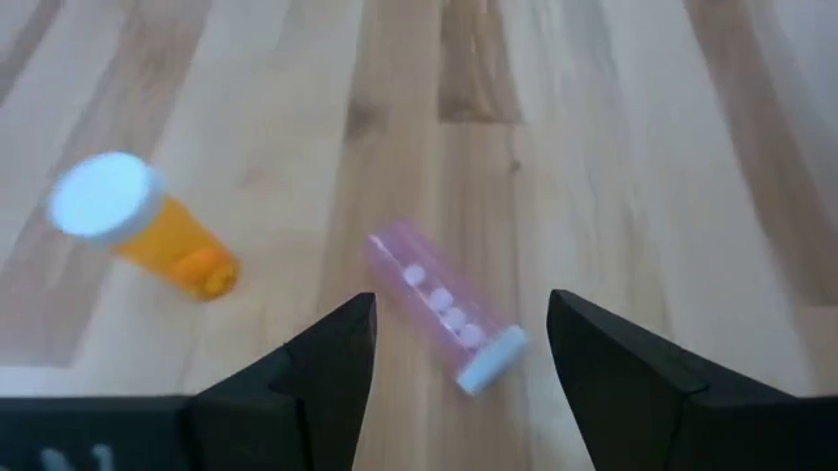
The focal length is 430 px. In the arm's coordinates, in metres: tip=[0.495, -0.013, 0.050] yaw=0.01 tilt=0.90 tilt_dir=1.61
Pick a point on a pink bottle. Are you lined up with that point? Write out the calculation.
Pink bottle: pixel (444, 304)
Spot straight below the gripper: (460, 358)
Gap right in the picture ≈ -0.005 m
Gap up in the picture ≈ 0.020 m
Picture right, in the arm's axes = (cos(yaw), sin(yaw)) = (cos(0.01), sin(0.01)) = (1.000, 0.010)
Picture up, in the arm's axes = (-sin(yaw), cos(yaw)) = (-0.010, 1.000)
Move = gap right × picture right + gap up × picture up = -0.005 × (1.000, 0.010) + 0.020 × (-0.010, 1.000) = (-0.005, 0.020) m
New position = tip + move = (0.495, -0.013) + (-0.005, 0.020) = (0.490, 0.007) m
Length of the move = √((-0.005)² + 0.020²) = 0.021 m
Lined up (within 0.02 m)? 0.021 ≥ 0.02, so no
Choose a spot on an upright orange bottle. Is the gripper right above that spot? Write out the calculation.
Upright orange bottle: pixel (145, 228)
Spot straight below the gripper: (460, 358)
Gap right in the picture ≈ -0.088 m
Gap up in the picture ≈ 0.022 m
Picture right, in the arm's axes = (cos(yaw), sin(yaw)) = (cos(0.01), sin(0.01)) = (1.000, 0.010)
Picture up, in the arm's axes = (-sin(yaw), cos(yaw)) = (-0.010, 1.000)
Move = gap right × picture right + gap up × picture up = -0.088 × (1.000, 0.010) + 0.022 × (-0.010, 1.000) = (-0.088, 0.021) m
New position = tip + move = (0.495, -0.013) + (-0.088, 0.021) = (0.407, 0.008) m
Length of the move = √((-0.088)² + 0.021²) = 0.090 m
Lined up (within 0.02 m)? 0.090 ≥ 0.02, so no
